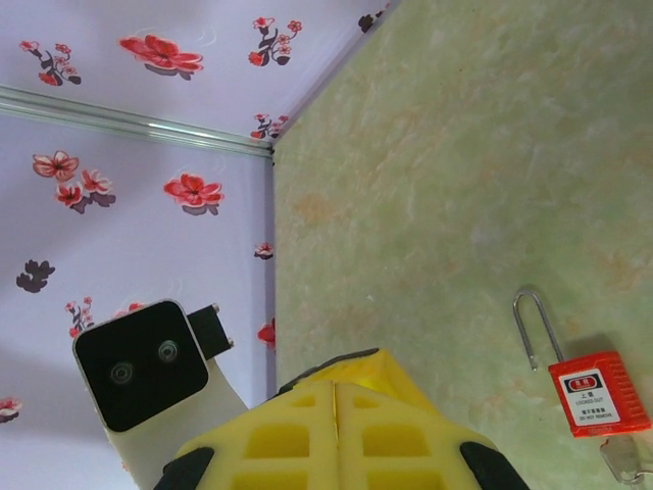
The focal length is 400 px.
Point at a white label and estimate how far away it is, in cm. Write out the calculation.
Position in the image: (588, 397)
Edge pixels: (569, 406), (609, 391)
Apparent span = √((609 - 569)² + (406 - 391)²) = 43 px
Actual span ≈ 2.6 cm
Distance = focal length × actual span / apparent span = 400 × 2.6 / 43 = 24.2 cm
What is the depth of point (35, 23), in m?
0.543
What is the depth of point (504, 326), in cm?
32.1
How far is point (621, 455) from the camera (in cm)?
23.8
